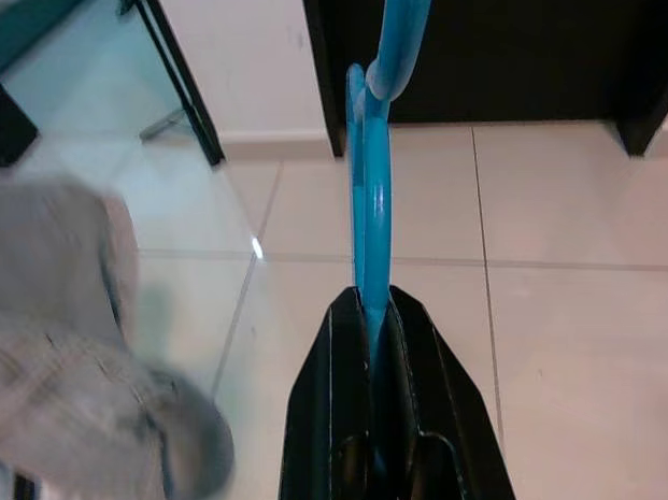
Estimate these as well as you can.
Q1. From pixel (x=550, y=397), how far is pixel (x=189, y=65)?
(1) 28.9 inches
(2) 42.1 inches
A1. (2) 42.1 inches

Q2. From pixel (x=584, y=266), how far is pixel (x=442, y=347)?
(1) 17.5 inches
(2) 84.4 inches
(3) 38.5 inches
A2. (3) 38.5 inches

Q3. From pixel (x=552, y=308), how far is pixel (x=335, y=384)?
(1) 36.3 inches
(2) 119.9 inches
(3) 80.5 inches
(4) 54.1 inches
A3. (1) 36.3 inches

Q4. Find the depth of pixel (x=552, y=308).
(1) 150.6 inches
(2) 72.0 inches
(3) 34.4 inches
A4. (3) 34.4 inches

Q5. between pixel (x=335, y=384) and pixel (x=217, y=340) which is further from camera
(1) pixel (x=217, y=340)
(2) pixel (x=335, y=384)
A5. (1) pixel (x=217, y=340)

